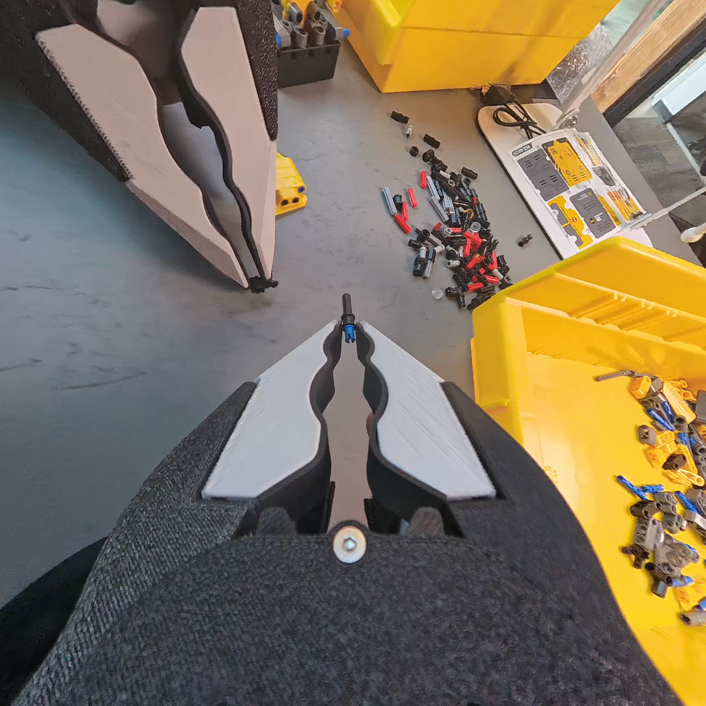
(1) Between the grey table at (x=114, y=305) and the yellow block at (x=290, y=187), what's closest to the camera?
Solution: The grey table
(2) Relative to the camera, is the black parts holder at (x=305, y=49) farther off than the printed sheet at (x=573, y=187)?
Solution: No
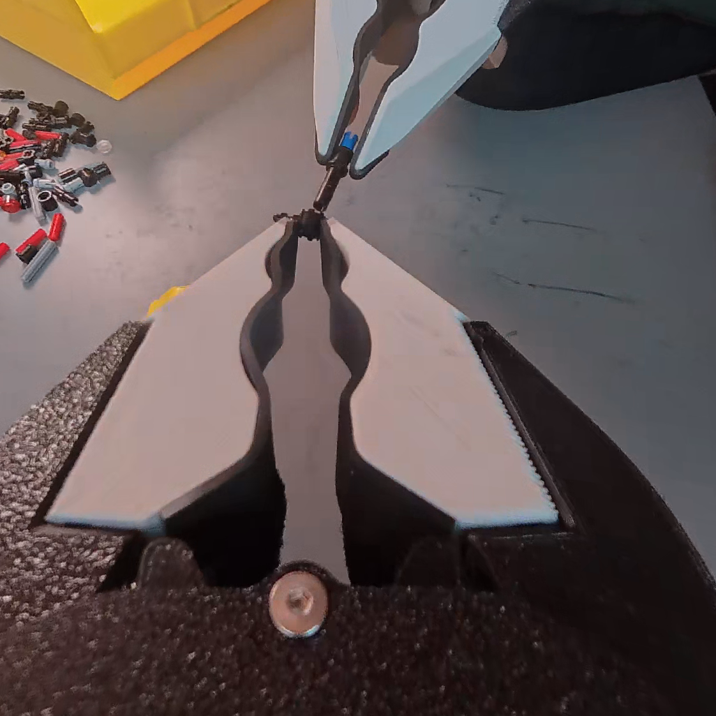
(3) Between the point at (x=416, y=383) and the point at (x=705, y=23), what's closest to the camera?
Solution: The point at (x=416, y=383)
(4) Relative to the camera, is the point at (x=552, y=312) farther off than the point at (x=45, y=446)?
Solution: Yes
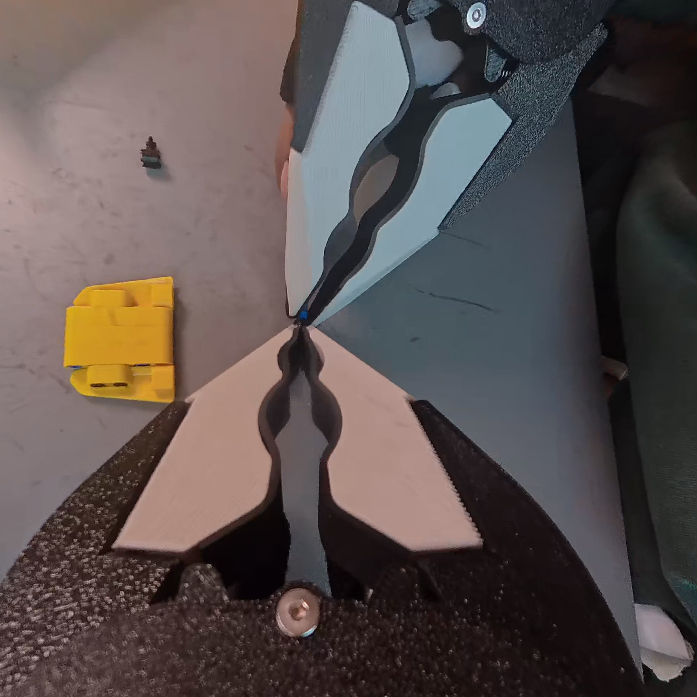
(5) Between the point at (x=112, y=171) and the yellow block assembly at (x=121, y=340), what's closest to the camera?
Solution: The yellow block assembly at (x=121, y=340)
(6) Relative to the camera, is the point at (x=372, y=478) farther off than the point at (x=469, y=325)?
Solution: No
